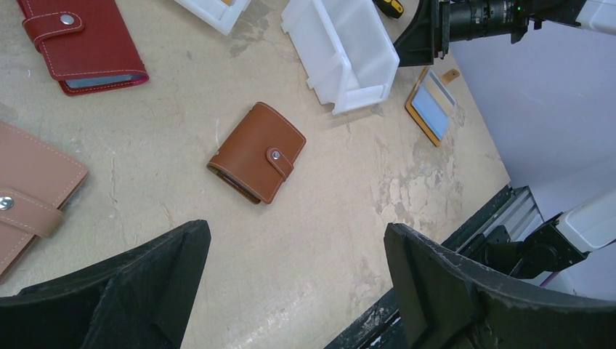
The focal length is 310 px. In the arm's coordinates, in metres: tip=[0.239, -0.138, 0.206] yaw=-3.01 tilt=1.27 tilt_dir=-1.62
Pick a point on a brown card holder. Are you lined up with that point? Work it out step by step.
Brown card holder: at (250, 163)
Spot straight below the gripper: (198, 265)
Gap right in the picture ~ 0.037 m
Gap up in the picture ~ 0.108 m
Picture right, in the arm's axes = (cos(yaw), sin(yaw)) = (cos(-3.01), sin(-3.01)) = (-0.991, -0.131)
Picture up, in the arm's axes = (-sin(yaw), cos(yaw)) = (0.131, -0.991)
Move = gap right * picture right + gap up * picture up = 0.037 * (-0.991, -0.131) + 0.108 * (0.131, -0.991) = (-0.023, -0.112) m
Goal = tip + move = (0.239, -0.138) + (-0.023, -0.112) = (0.216, -0.250) m
Distance to move = sqrt((-0.023)**2 + (-0.112)**2) = 0.114 m
Lined up (within 0.02 m)? 0.114 >= 0.02, so no
